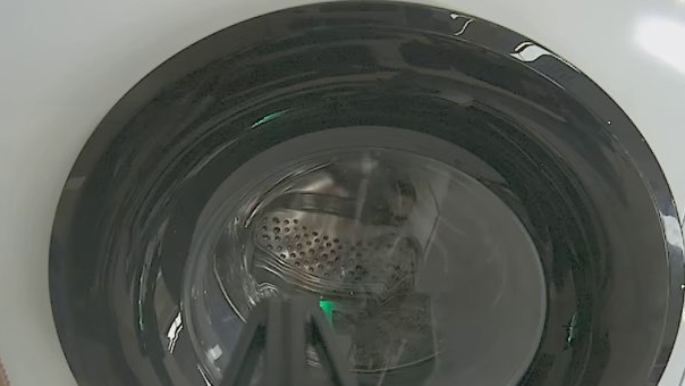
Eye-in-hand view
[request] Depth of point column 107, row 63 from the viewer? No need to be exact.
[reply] 35 cm
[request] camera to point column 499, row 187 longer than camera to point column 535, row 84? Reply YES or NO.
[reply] YES
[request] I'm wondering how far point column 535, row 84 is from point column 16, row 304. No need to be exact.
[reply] 43 cm
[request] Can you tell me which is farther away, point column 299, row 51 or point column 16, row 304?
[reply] point column 16, row 304
